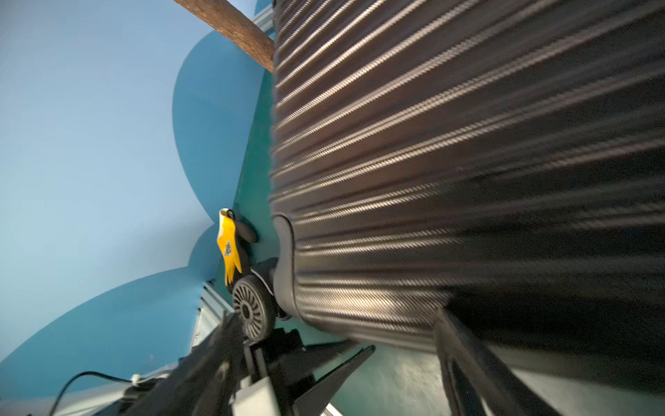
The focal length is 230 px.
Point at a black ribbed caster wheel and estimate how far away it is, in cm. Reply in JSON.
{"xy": [255, 305], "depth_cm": 20.9}
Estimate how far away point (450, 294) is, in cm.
10.1
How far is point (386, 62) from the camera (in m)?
0.134
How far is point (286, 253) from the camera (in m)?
0.163
